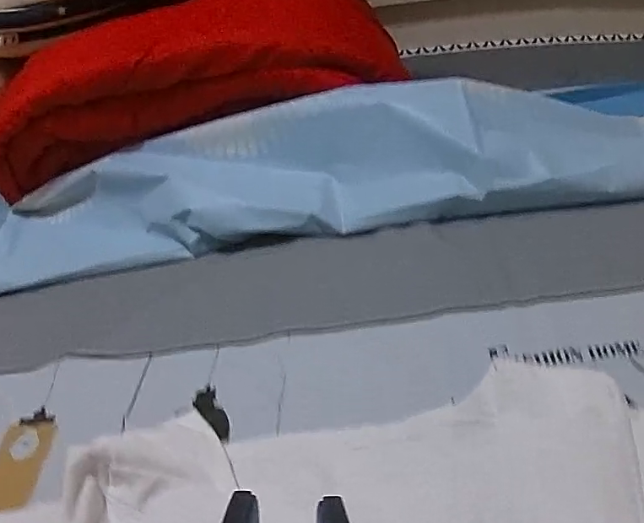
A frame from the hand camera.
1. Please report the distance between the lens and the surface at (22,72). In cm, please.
Around 79.6 cm
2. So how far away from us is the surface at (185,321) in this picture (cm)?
Around 60.7 cm
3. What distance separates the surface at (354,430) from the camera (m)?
Around 0.444 m
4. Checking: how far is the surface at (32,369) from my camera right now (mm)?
Around 592 mm
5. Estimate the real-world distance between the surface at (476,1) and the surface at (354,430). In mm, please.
Around 983 mm
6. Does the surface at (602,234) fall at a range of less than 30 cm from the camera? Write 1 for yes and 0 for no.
0
